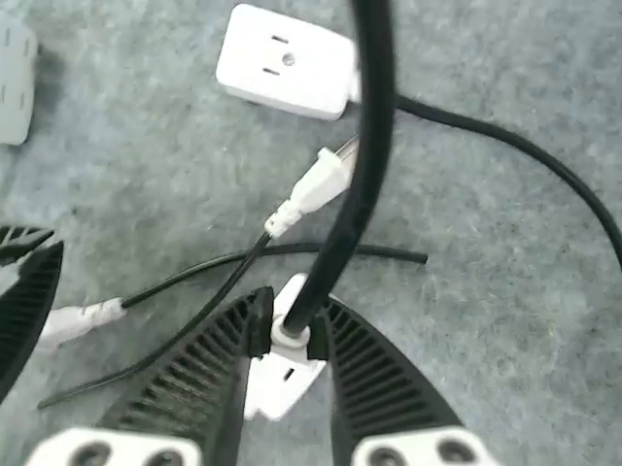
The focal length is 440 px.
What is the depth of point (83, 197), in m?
0.190
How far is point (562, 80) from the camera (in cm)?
17.3
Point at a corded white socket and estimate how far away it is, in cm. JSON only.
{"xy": [282, 62], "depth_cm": 16.1}
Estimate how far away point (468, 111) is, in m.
0.176
